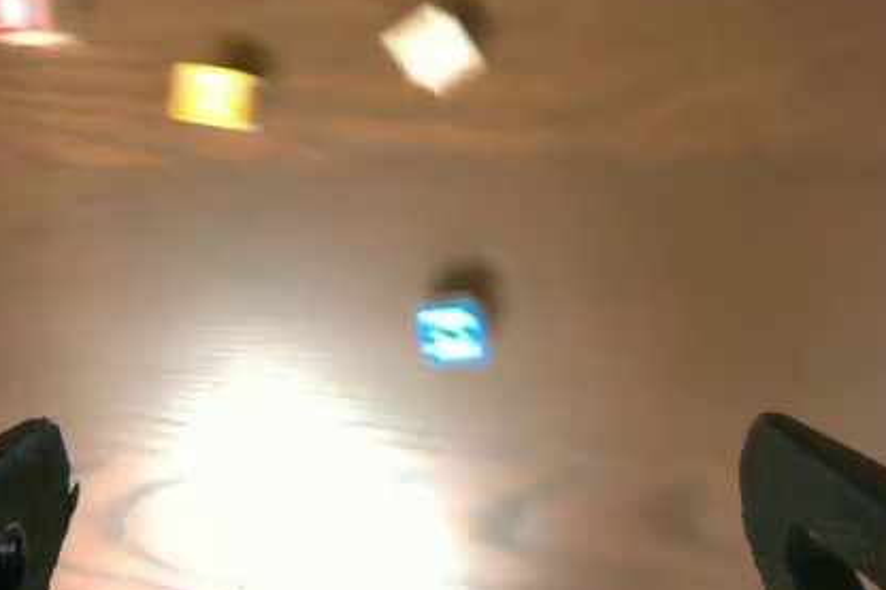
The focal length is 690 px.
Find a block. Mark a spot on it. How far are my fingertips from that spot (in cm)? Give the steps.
Where the fingertips would meet: pixel (392, 470), depth: about 9.5 cm
Block: pixel (431, 45), depth: about 34.8 cm
Ahead = object depth - fingertip depth = 34.8 - 9.5 = 25.3 cm
Right of the fingertips: about 1.9 cm
Down from the fingertips: about -12.1 cm
Distance = sqrt(ahead^2 + right^2 + down^2) = sqrt(25.3^2 + 1.9^2 + (-12.1)^2) = 28.1 cm
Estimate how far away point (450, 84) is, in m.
0.377
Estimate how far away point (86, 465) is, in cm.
42.6
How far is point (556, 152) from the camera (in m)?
0.372
